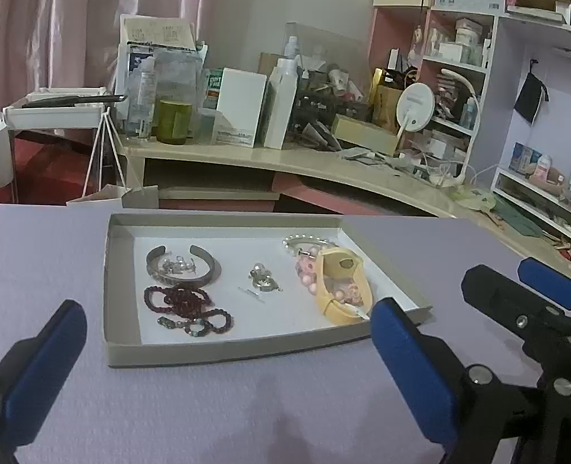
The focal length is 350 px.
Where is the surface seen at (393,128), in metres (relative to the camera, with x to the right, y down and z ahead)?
(0.393, -0.355, 1.151)

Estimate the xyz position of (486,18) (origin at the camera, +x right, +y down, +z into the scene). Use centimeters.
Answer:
(67.2, -64.0, 80.7)

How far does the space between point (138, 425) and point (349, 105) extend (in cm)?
117.9

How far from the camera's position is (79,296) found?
255mm

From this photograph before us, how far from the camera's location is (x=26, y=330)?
20.3 centimetres

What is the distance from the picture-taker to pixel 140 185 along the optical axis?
0.677 metres

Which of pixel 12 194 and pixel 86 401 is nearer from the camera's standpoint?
pixel 86 401

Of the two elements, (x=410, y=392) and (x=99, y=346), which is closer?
(x=410, y=392)

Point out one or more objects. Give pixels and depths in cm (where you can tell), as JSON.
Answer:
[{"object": "cluttered cream desk", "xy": [288, 162], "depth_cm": 82.8}, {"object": "yellow wristband", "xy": [344, 286], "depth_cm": 35.1}, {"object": "shallow grey box tray", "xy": [141, 348], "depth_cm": 20.4}, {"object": "silver cuff bangle", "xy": [184, 266]}]

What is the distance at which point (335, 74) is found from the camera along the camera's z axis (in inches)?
44.37

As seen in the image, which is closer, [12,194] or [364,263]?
[364,263]

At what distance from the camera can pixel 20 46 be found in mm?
663

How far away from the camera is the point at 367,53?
4.010 feet

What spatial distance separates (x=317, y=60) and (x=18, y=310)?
1101 mm

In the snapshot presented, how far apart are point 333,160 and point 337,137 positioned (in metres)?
0.146

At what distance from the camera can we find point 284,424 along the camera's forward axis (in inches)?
8.19

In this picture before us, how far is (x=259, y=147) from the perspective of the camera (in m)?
0.875

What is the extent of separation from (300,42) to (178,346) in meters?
1.133
